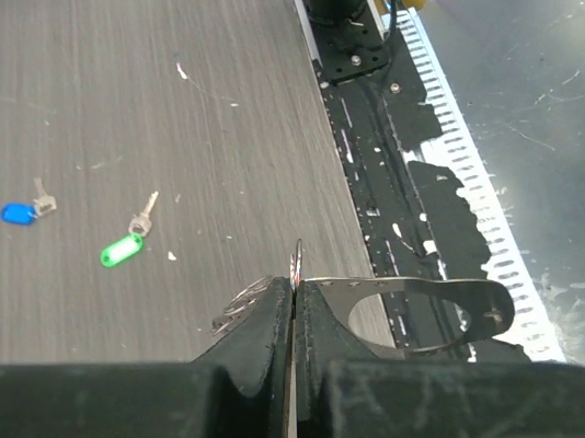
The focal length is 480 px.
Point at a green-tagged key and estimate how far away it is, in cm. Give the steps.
Position in the image: (126, 246)
Edges: (102, 261), (143, 237)
Span in the image = √((143 − 102)² + (261 − 237)²) = 48 px
Real span ≈ 5.0 cm
Depth = focal length × real span ÷ span in the image = 480 × 5.0 ÷ 48 = 50.0 cm
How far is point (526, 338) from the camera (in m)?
0.391
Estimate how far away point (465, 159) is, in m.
0.457
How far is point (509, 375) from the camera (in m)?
0.034
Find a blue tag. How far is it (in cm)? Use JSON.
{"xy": [16, 214], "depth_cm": 53.1}
